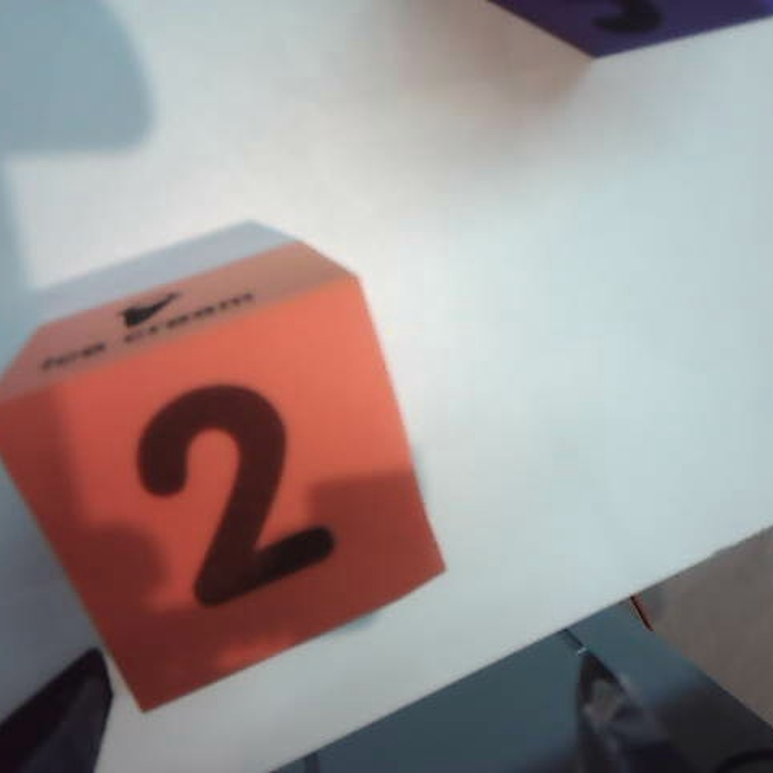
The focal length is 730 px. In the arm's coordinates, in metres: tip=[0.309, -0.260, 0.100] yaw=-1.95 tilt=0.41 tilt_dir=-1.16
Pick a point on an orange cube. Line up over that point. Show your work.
Orange cube: at (195, 434)
Going straight down, the gripper lands at: (318, 617)
Error right in the picture: about -0.016 m
Error up in the picture: about 0.030 m
Picture right, in the arm's axes = (cos(yaw), sin(yaw)) = (cos(-1.95), sin(-1.95)) = (-0.370, -0.929)
Picture up, in the arm's axes = (-sin(yaw), cos(yaw)) = (0.929, -0.370)
Move = error right * picture right + error up * picture up = -0.016 * (-0.370, -0.929) + 0.030 * (0.929, -0.370) = (0.034, 0.004) m
Goal = tip + move = (0.309, -0.260) + (0.034, 0.004) = (0.343, -0.256) m
Length of the move = sqrt(0.034^2 + 0.004^2) = 0.034 m
Lined up before the move (within 0.02 m)? 0.034 >= 0.02, so no
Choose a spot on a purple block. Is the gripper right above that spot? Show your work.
Purple block: at (603, 28)
Going straight down, the gripper lands at: (318, 617)
Error right in the picture: about 0.055 m
Error up in the picture: about 0.093 m
Picture right, in the arm's axes = (cos(yaw), sin(yaw)) = (cos(-1.95), sin(-1.95)) = (-0.370, -0.929)
Picture up, in the arm's axes = (-sin(yaw), cos(yaw)) = (0.929, -0.370)
Move = error right * picture right + error up * picture up = 0.055 * (-0.370, -0.929) + 0.093 * (0.929, -0.370) = (0.066, -0.086) m
Goal = tip + move = (0.309, -0.260) + (0.066, -0.086) = (0.375, -0.346) m
Length of the move = sqrt(0.066^2 + (-0.086)^2) = 0.108 m
Lined up (within 0.02 m)? 0.108 >= 0.02, so no
